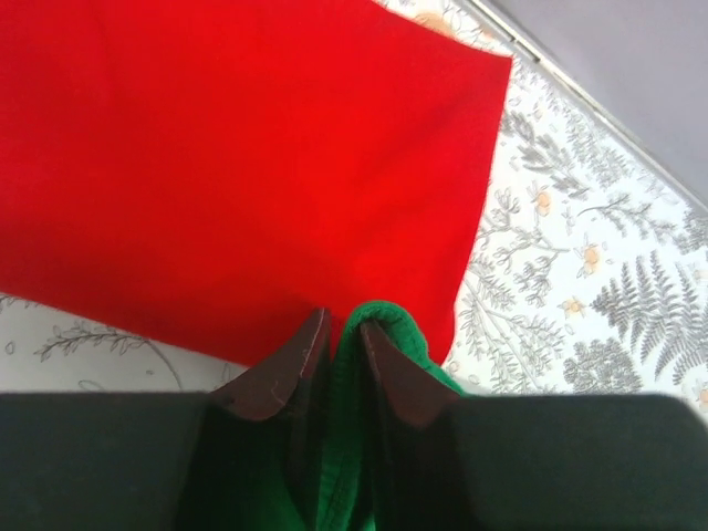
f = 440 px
Judging by eye, pixel [344, 40] is 0.21 m from the camera.
Pixel [628, 77] is at a depth of 0.35 m.
The photo places pixel [510, 104] at a depth of 0.31 m.
In this image, the depth of pixel [303, 37] is roughly 0.20 m.
The straight-line distance between pixel [493, 236] and pixel [344, 40] is 0.16 m.
The range from the camera to pixel [465, 51] is 0.24 m.
